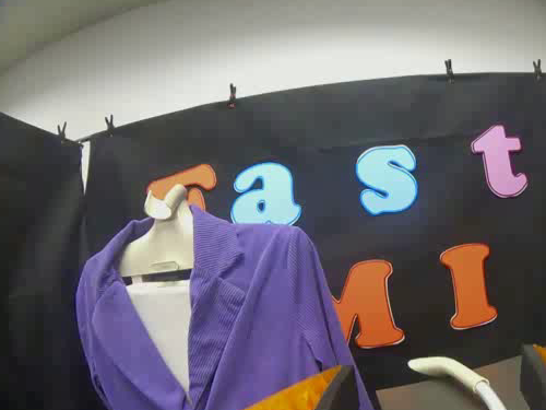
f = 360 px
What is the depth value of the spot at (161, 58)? 73.2 inches
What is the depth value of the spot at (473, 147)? 45.2 inches
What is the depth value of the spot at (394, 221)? 45.0 inches
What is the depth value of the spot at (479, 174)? 44.0 inches
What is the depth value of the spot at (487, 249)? 41.3 inches
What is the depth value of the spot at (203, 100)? 66.7 inches
